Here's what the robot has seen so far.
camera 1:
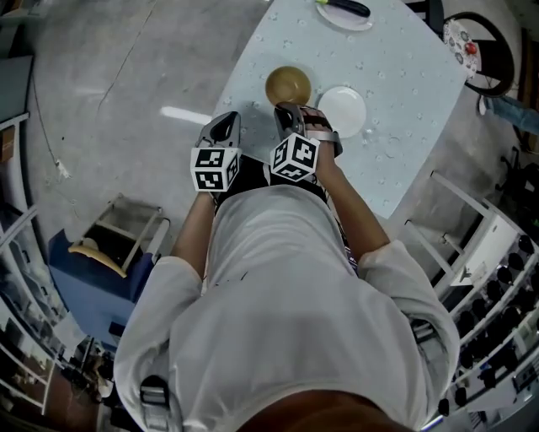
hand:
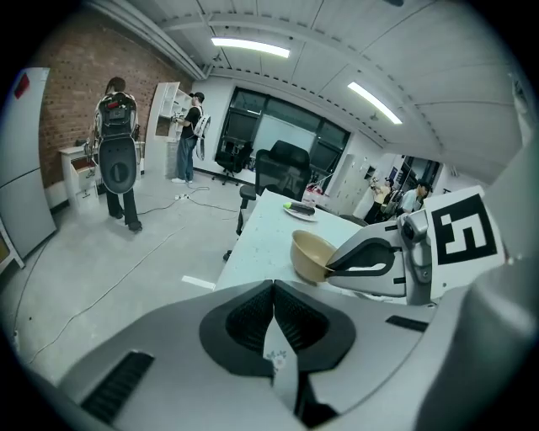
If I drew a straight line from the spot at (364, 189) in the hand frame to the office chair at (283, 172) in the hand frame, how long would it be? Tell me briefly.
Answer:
My estimate is 3.49m.
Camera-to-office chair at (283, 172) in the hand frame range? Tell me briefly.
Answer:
Close to 1.02m.
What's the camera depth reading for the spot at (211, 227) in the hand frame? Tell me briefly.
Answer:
Maybe 1.44m.
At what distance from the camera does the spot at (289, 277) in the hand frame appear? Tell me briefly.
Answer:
Roughly 0.22m.
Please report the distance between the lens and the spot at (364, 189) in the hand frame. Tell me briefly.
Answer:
Close to 3.25m.
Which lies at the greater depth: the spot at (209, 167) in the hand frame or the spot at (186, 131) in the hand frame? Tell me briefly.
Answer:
The spot at (209, 167) in the hand frame is farther.
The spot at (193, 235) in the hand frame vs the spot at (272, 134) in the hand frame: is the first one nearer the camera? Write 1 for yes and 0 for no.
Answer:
1
